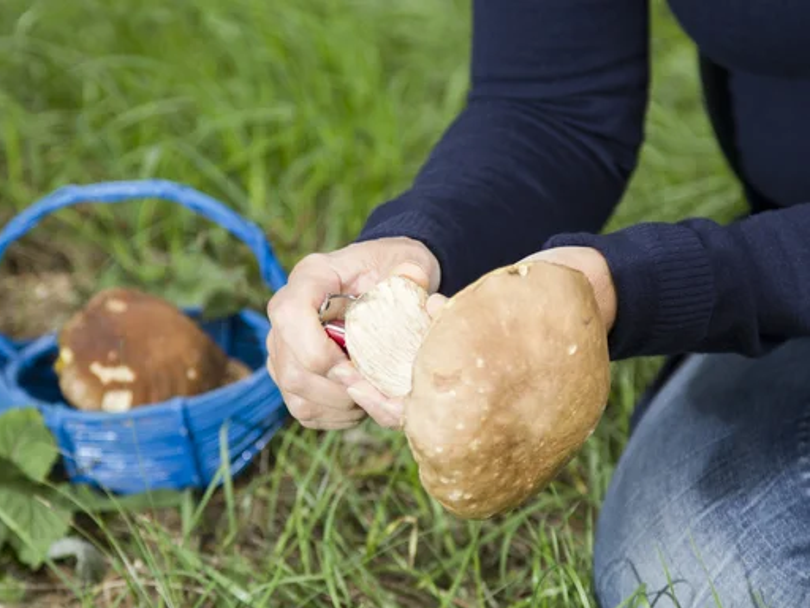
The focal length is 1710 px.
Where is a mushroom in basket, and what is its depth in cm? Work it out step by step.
Location: (136, 353)
Edge pixels: (59, 349), (249, 369)
Apparent span = sqrt((249 - 59)^2 + (369 - 349)^2) = 191 px
Actual span: about 14.8 cm
Distance = focal length * actual span / apparent span = 1710 * 14.8 / 191 = 132.5 cm
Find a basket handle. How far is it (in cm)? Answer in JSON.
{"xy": [119, 195], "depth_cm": 133.4}
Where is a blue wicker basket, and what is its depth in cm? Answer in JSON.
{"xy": [133, 431], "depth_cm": 128.4}
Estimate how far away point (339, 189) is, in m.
1.61
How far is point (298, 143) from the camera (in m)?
1.68
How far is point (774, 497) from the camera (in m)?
1.11
